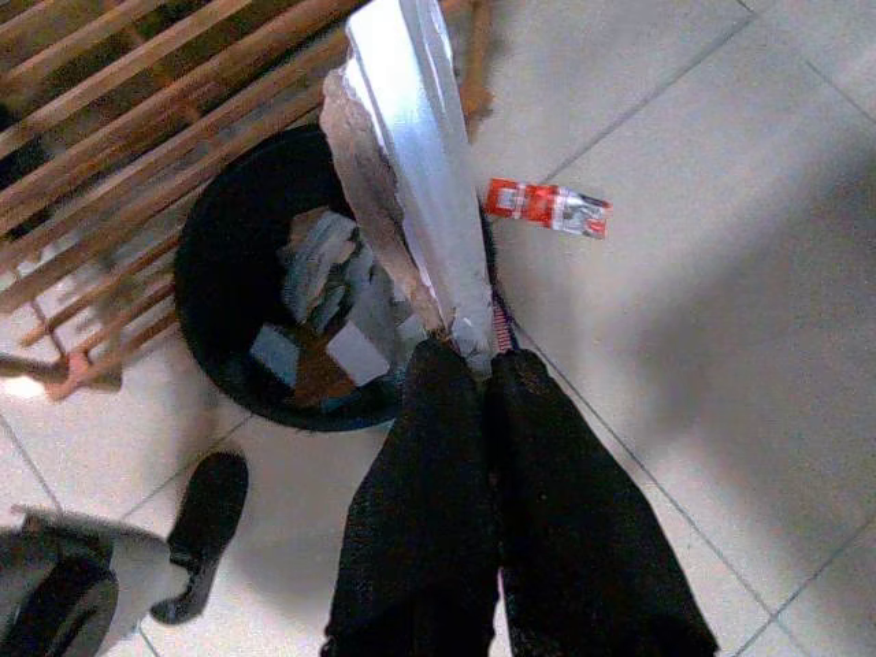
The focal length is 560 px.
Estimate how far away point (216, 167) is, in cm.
50.0
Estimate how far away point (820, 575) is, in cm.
66.9
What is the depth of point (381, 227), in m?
0.095
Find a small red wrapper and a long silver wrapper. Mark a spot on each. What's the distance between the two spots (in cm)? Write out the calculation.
Small red wrapper: pixel (546, 207), depth ≈ 75.6 cm
Long silver wrapper: pixel (411, 151), depth ≈ 8.9 cm
Gap across the image ≈ 20.2 cm
Depth gap = 75.6 - 8.9 = 66.7 cm
Straight-line distance = √(gap across the image² + depth gap²) = √(20.2² + 66.7²) = 69.7 cm
